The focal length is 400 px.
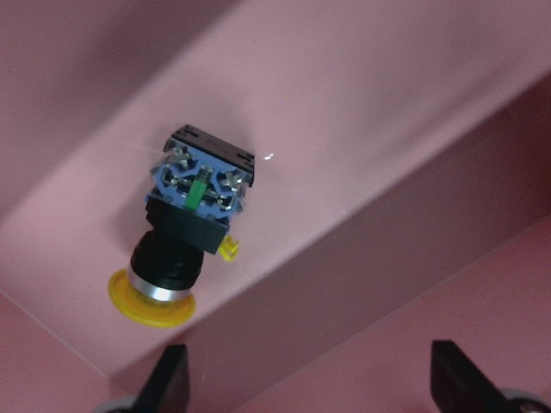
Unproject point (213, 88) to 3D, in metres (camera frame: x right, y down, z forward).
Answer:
(-0.026, -0.049, 0.164)

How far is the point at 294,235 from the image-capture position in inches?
7.40

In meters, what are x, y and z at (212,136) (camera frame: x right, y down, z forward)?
(-0.027, -0.030, 0.169)

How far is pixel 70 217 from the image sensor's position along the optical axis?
0.600 feet

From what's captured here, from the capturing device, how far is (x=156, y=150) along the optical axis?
17.3cm

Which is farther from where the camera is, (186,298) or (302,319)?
(302,319)

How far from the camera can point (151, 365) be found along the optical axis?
0.705 ft

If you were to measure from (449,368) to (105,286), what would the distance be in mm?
156

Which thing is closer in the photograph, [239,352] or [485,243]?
[485,243]

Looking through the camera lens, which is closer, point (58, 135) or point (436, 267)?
point (58, 135)

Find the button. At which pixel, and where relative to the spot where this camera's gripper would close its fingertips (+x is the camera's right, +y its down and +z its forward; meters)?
(185,227), offset (-0.047, -0.050, -0.008)

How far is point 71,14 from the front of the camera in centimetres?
15.3

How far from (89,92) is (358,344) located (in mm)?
173

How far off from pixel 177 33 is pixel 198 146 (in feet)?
0.159

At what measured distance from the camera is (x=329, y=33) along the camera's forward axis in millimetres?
157

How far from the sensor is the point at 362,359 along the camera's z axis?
0.198 metres

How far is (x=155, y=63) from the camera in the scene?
6.30 inches

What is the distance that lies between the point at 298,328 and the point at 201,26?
5.85 inches
